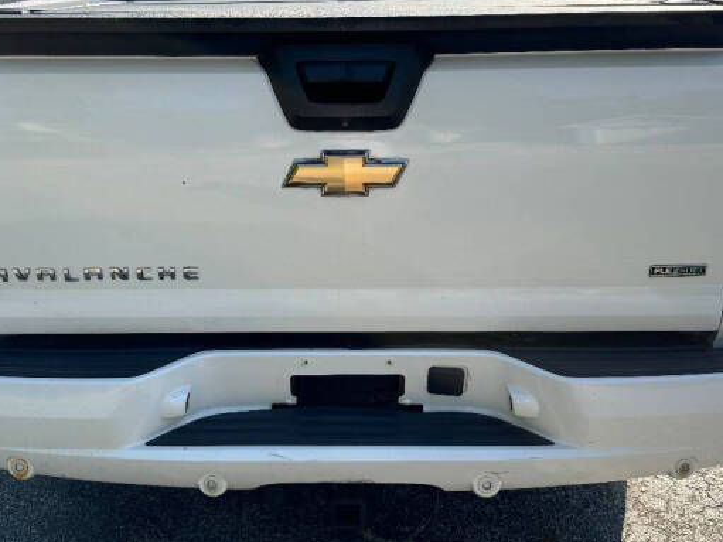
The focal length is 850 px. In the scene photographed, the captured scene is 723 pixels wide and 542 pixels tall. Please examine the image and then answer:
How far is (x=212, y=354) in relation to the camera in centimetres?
218

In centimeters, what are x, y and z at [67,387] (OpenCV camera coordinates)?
(-74, 29, 211)

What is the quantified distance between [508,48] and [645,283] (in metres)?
0.69

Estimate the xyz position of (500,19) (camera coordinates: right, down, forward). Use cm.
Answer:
(33, -61, 203)

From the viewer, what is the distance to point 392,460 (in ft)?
7.05

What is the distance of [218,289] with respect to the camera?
2.17 metres

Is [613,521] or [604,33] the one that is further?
[613,521]

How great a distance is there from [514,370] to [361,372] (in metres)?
0.39

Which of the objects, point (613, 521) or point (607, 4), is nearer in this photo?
point (607, 4)

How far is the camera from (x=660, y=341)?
226 cm

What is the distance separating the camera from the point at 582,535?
9.74 feet

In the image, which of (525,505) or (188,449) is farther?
(525,505)

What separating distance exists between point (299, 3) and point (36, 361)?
1.22m

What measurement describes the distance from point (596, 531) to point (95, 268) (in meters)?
1.92

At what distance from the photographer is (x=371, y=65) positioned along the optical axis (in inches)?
81.7

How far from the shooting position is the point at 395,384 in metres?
2.26

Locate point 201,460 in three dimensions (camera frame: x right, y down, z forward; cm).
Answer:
(-40, 47, 214)

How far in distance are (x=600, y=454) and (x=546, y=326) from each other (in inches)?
13.5

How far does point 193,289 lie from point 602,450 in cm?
111

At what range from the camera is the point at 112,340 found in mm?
2233

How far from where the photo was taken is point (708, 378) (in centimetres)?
218
